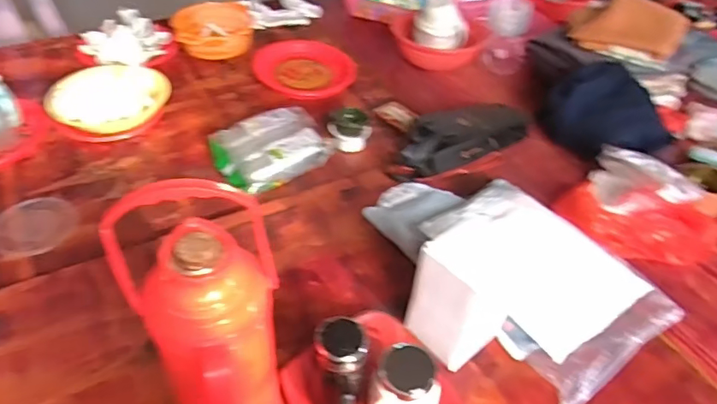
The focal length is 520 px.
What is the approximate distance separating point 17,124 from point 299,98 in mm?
652

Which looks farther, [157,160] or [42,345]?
[157,160]

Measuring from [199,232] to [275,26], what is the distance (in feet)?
4.196

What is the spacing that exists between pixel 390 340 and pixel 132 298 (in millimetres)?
378

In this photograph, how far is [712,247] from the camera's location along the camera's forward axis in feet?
3.368

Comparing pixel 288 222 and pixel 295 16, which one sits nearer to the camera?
pixel 288 222

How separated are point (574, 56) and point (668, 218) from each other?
1.644 ft

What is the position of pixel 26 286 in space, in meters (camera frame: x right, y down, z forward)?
(-0.559, 0.142, 0.857)

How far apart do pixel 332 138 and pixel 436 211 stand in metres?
0.313

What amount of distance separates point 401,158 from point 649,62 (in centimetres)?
62.8

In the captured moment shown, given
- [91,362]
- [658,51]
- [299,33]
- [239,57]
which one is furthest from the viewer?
[299,33]

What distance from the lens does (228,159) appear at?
110.6 centimetres

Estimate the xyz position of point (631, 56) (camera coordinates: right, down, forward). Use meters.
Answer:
(0.643, -0.344, 1.265)

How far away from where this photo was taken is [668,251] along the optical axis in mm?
978

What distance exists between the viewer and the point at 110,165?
1.127 meters

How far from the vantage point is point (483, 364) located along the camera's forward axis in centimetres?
81.3

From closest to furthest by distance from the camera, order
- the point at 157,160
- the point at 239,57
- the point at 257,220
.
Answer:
the point at 257,220 → the point at 157,160 → the point at 239,57

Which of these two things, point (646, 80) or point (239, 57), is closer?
point (646, 80)

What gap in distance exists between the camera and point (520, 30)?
5.060 ft

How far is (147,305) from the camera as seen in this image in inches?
19.75

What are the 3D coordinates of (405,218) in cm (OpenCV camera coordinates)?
(9.1, 3.2, 100.8)

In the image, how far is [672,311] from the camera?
0.883 meters

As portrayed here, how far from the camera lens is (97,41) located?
4.581 feet
